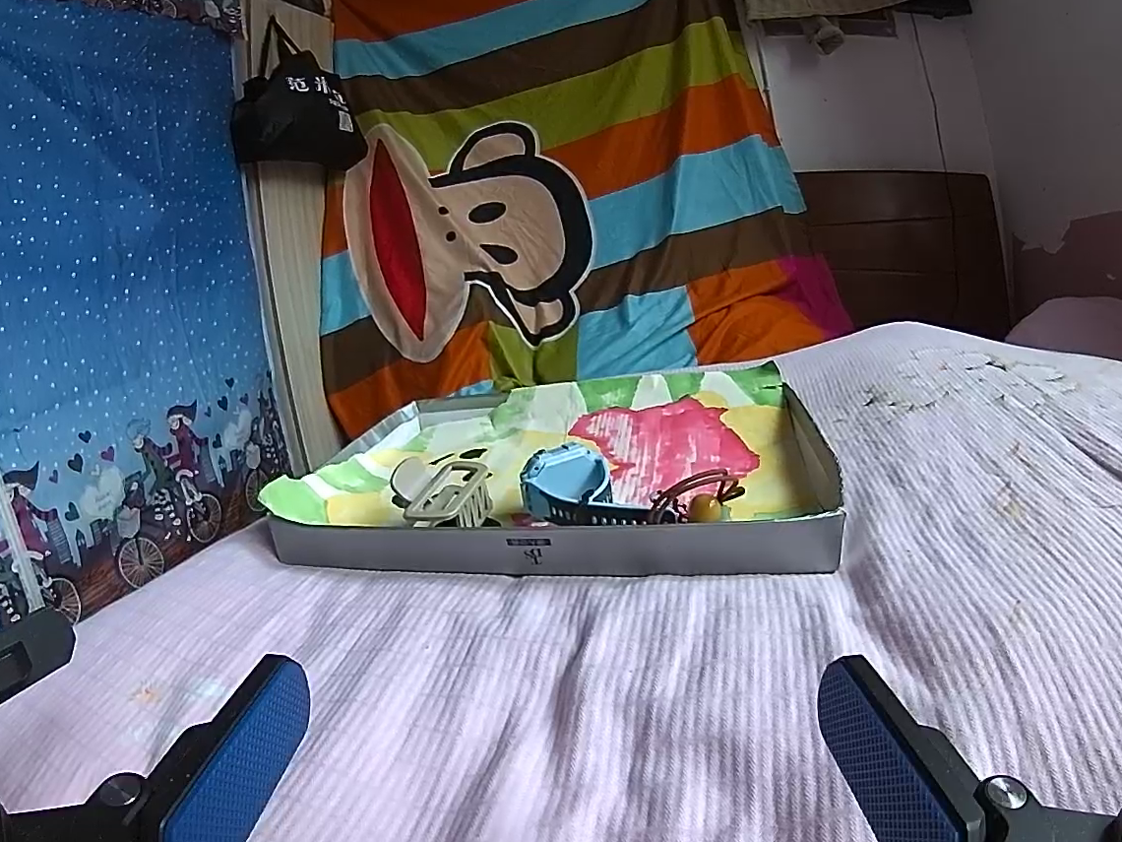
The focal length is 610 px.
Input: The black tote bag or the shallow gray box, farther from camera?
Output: The black tote bag is the more distant one.
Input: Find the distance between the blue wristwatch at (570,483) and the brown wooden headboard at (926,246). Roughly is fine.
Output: Just about 1.59m.
